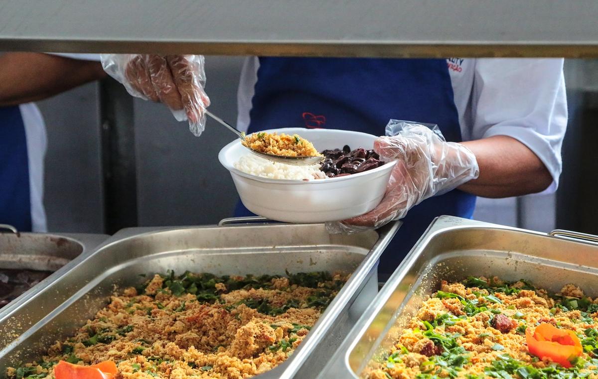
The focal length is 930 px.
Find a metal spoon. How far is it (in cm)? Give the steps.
Location: (266, 155)
Opposite edges: (205, 110), (319, 162)
Span in pixels = sqrt((319 - 205)^2 + (162 - 110)^2) = 125 px
True span: about 14.7 cm
Distance from the camera = focal length * true span / span in pixels = 930 * 14.7 / 125 = 109.4 cm
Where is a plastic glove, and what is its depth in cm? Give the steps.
Location: (413, 173)
Opposite edges: (331, 232), (456, 143)
Span in pixels = sqrt((456 - 331)^2 + (232 - 143)^2) = 153 px
True span: about 19.3 cm
Distance from the camera = focal length * true span / span in pixels = 930 * 19.3 / 153 = 117.3 cm
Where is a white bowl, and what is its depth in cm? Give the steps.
Location: (314, 190)
Opposite edges: (235, 184), (386, 182)
Span in pixels = sqrt((386 - 235)^2 + (184 - 182)^2) = 151 px
True span: about 17.3 cm
Distance from the camera = focal length * true span / span in pixels = 930 * 17.3 / 151 = 106.5 cm
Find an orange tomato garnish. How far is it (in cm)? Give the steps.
Location: (85, 370)
Opposite edges: (54, 371), (117, 370)
Span in pixels = sqrt((117 - 54)^2 + (371 - 370)^2) = 63 px
True span: about 6.6 cm
Distance from the camera = focal length * true span / span in pixels = 930 * 6.6 / 63 = 97.4 cm
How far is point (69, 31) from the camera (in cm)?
77.0
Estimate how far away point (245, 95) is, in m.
1.48
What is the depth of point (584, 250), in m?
1.15
